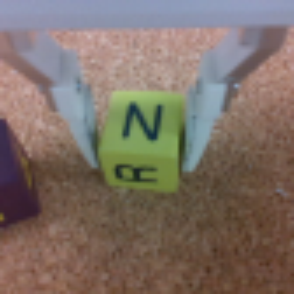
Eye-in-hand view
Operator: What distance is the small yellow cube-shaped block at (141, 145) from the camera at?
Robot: Roughly 15.9 centimetres from the viewpoint.
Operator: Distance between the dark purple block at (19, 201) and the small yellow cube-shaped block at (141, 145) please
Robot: They're about 5.8 centimetres apart.
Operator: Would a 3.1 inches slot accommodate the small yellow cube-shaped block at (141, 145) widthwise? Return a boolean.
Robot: True
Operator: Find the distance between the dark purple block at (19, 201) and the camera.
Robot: Estimated at 16.0 centimetres.
